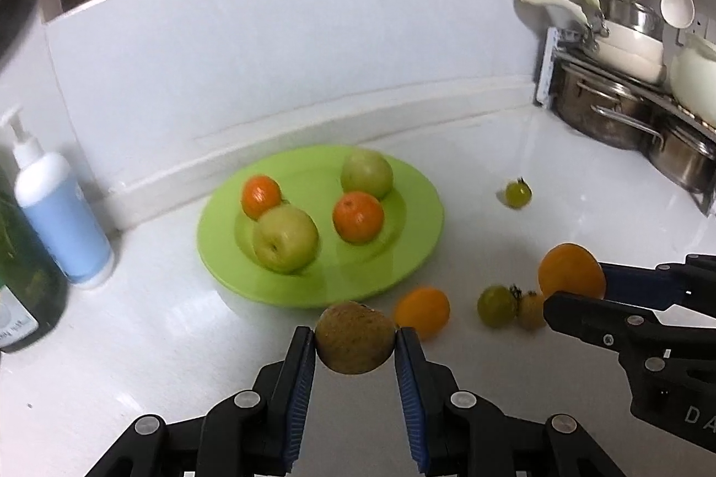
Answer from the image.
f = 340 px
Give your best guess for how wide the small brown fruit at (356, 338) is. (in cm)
2.8 cm
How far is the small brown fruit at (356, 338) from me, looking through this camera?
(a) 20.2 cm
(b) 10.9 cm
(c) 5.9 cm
b
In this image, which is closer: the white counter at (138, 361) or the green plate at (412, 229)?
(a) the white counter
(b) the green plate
a
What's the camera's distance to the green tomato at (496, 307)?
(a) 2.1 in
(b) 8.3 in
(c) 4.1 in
b
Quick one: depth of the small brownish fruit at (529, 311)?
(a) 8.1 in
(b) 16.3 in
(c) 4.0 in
a
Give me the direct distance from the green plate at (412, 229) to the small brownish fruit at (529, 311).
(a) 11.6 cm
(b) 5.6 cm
a
